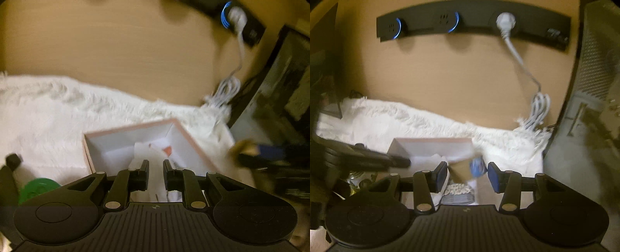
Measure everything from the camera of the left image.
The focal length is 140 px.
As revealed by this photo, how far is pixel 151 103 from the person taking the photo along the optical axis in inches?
12.52

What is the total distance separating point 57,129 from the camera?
0.21m

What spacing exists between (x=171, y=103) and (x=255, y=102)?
23.2 centimetres

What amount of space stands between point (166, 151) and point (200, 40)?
24.8 centimetres

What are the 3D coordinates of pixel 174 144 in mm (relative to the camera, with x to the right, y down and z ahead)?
(41, 35, 308)

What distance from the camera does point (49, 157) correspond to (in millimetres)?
198

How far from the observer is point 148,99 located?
1.076 ft

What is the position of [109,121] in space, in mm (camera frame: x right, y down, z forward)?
(-85, -13, 263)

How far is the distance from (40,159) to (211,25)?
41.5 centimetres

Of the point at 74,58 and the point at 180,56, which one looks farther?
the point at 180,56

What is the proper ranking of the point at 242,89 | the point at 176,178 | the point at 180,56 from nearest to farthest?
1. the point at 176,178
2. the point at 180,56
3. the point at 242,89

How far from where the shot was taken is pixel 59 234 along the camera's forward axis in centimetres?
3.7

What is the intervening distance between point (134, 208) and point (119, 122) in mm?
225

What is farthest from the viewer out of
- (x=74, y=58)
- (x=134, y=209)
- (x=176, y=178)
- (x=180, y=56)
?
(x=180, y=56)

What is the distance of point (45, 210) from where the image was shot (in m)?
0.05

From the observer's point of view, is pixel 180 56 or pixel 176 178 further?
pixel 180 56

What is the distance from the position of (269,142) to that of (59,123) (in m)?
0.47

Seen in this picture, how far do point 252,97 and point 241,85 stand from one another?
0.06 m

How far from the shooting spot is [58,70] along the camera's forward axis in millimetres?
221

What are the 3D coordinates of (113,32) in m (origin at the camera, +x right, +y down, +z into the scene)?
(-0.072, -0.168, 0.208)

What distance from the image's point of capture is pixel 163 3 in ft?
0.61

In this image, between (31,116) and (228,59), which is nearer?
(31,116)

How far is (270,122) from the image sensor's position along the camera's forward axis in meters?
0.29
